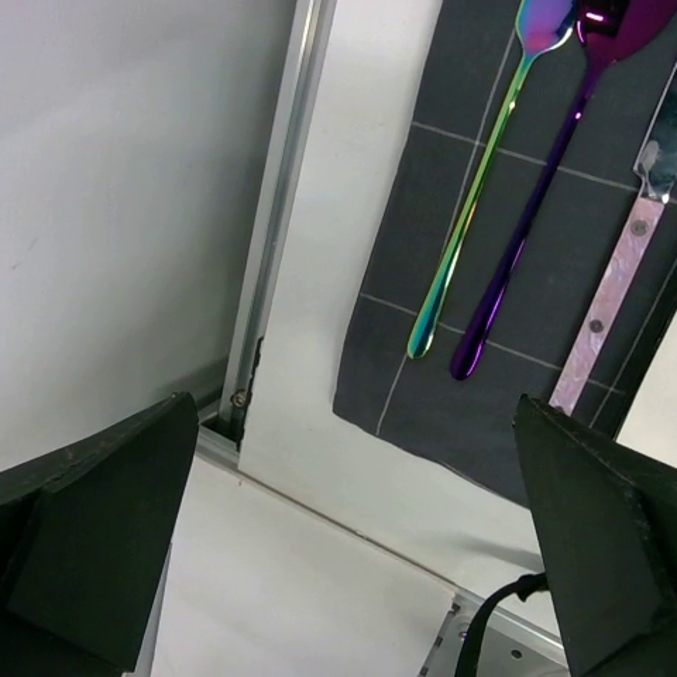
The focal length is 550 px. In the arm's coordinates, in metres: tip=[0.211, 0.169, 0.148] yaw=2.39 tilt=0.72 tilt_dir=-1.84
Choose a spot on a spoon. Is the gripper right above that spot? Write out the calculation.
Spoon: pixel (617, 28)
Spot straight below the gripper: (471, 310)
Error right in the image ~ 0.057 m
Error up in the image ~ 0.119 m
Image right, in the arm's axes = (cos(yaw), sin(yaw)) = (cos(2.39), sin(2.39)) = (-0.731, 0.683)
Image up, in the arm's axes = (-sin(yaw), cos(yaw)) = (-0.683, -0.731)
Move = error right * image right + error up * image up = 0.057 * (-0.731, 0.683) + 0.119 * (-0.683, -0.731) = (-0.123, -0.048) m
New position = tip + move = (0.211, 0.169) + (-0.123, -0.048) = (0.088, 0.121) m
Distance to move = sqrt((-0.123)**2 + (-0.048)**2) = 0.132 m
Lined up (within 0.02 m)? 0.132 >= 0.02, so no
